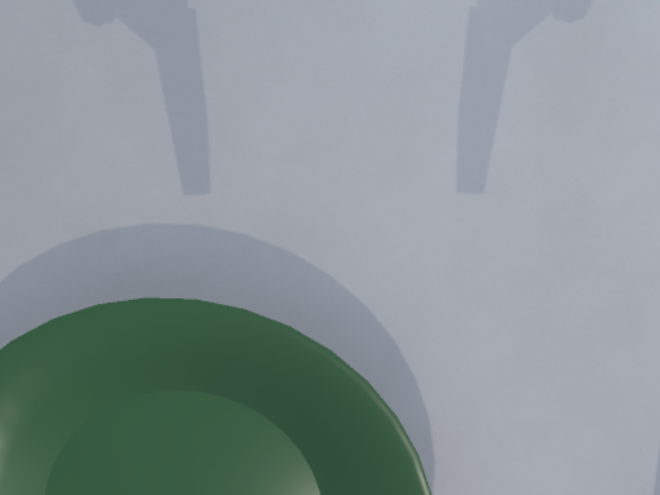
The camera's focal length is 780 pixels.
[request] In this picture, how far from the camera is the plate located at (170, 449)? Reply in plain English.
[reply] Somewhere near 0.273m.
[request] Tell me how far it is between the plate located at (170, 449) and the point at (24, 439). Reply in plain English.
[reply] Close to 0.049m.
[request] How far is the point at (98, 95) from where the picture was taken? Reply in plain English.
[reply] The depth is 0.248m.
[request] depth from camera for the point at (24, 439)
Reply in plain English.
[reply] The point at (24, 439) sits about 0.266m away.
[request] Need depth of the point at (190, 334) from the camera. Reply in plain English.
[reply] It's roughly 0.251m from the lens.
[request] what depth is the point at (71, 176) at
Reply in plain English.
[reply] Approximately 0.254m.
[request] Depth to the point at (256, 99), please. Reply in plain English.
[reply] 0.248m, roughly.
